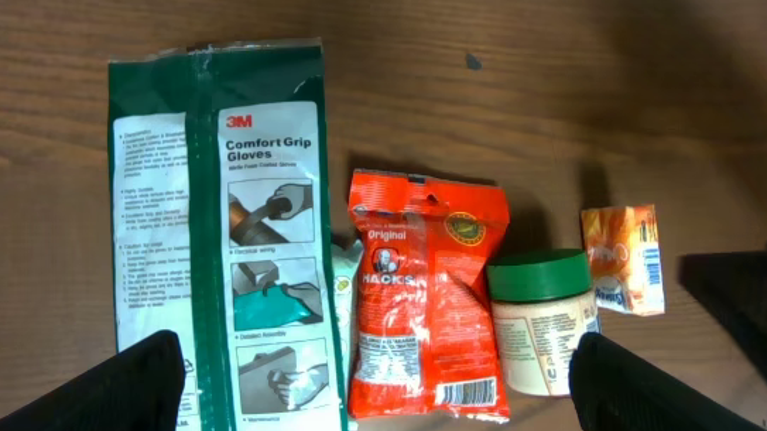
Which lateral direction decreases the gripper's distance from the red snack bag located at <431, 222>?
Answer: Right
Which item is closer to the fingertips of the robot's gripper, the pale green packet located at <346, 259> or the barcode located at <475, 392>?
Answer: The pale green packet
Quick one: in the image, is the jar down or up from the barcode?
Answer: Up
